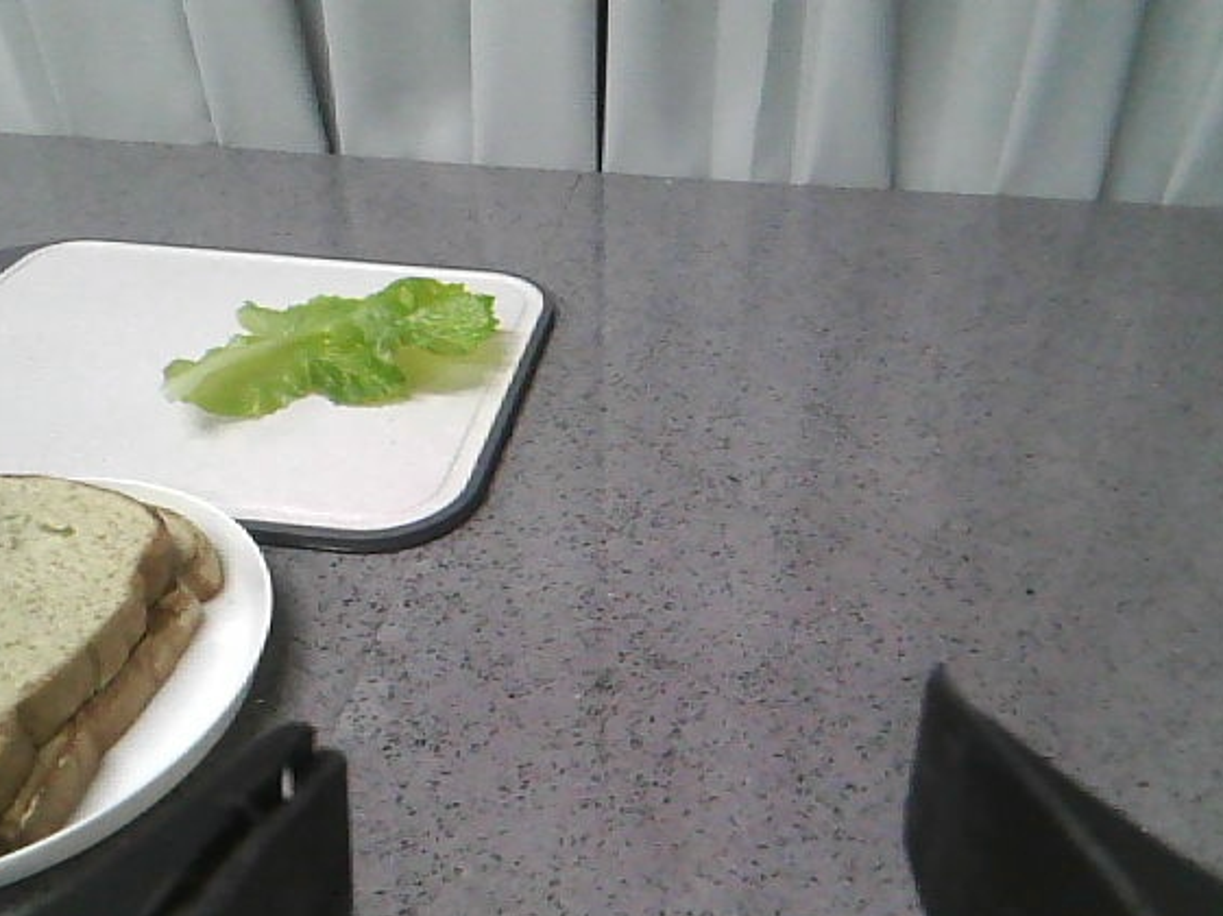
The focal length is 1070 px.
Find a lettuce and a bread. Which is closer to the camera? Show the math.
Lettuce: pixel (349, 350), depth ≈ 50.5 cm
Bread: pixel (53, 600), depth ≈ 33.8 cm
Compare the depths: 33.8 < 50.5
Answer: bread
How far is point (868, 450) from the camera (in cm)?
48.3
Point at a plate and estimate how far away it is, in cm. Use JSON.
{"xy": [188, 714], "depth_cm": 34.0}
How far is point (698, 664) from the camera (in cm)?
37.4
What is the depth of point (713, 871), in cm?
30.8
